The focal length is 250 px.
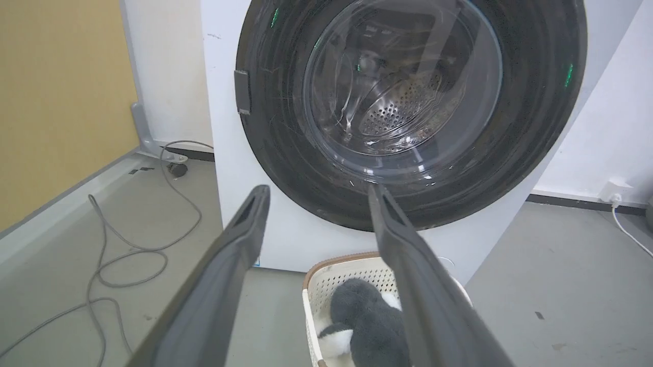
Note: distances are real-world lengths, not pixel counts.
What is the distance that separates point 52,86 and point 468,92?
100.5cm

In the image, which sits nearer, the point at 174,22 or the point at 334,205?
the point at 334,205

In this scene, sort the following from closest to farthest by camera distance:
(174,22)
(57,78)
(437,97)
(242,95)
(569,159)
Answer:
(242,95) < (437,97) < (57,78) < (174,22) < (569,159)

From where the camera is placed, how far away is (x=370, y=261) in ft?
1.824

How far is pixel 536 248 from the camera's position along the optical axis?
2.784 ft

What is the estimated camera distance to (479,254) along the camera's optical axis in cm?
57.0

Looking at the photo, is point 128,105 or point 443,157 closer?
point 443,157

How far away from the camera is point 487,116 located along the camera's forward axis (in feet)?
1.357

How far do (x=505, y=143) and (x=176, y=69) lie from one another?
103.9 cm

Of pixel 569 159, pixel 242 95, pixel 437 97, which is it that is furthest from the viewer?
pixel 569 159

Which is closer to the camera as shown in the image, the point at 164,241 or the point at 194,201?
the point at 164,241

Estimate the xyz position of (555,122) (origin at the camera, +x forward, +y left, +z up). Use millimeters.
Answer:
(354, -339, 82)

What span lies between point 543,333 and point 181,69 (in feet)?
4.496

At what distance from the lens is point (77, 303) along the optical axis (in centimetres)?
52.8

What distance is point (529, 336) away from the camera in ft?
1.910

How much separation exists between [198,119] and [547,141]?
1081 millimetres

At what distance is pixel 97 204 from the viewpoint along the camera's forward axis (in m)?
0.795

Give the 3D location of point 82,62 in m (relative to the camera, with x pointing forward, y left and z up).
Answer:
(0.694, 0.713, 0.339)

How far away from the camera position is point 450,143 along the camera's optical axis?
18.00 inches

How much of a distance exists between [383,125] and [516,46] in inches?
8.89

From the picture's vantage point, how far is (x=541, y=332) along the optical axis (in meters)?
0.593

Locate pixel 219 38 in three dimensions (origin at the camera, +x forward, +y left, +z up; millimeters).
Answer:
(358, 154, 202)

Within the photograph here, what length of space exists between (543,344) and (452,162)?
1.751 feet
